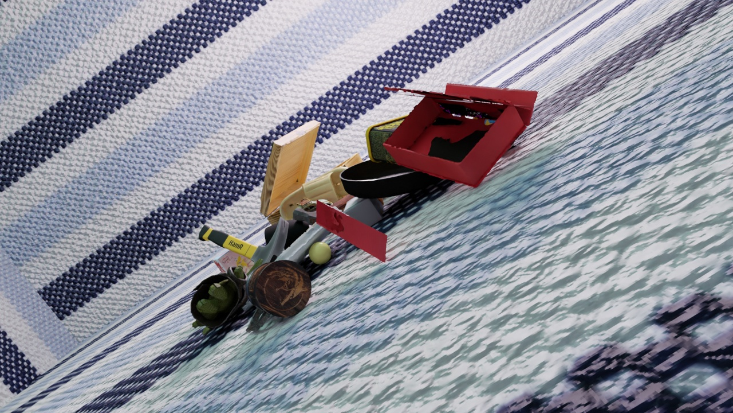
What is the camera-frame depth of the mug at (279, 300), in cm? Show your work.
Edges: (261, 265), (260, 327)
Actual span across the view ≈ 9.3 cm
Span in pixels = √((261 - 260)² + (327 - 265)²) = 62 px
Focal length ≈ 530 px
Depth = focal length × actual span / span in pixels = 530 × 9.3 / 62 = 79.5 cm
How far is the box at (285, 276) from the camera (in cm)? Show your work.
Edges: (339, 211), (253, 304)
Actual span across the view ≈ 23.8 cm
Span in pixels = √((339 - 253)² + (304 - 211)²) = 127 px
Depth = focal length × actual span / span in pixels = 530 × 23.8 / 127 = 99.3 cm
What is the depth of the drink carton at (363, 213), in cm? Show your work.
Edges: (348, 200), (382, 218)
Actual span across the view ≈ 7.4 cm
Span in pixels = √((382 - 348)² + (218 - 200)²) = 38 px
Depth = focal length × actual span / span in pixels = 530 × 7.4 / 38 = 103.2 cm
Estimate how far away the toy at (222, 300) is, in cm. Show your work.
Edges: (191, 315), (247, 281)
Actual span across the view ≈ 11.9 cm
Span in pixels = √((247 - 191)² + (315 - 281)²) = 66 px
Depth = focal length × actual span / span in pixels = 530 × 11.9 / 66 = 95.6 cm
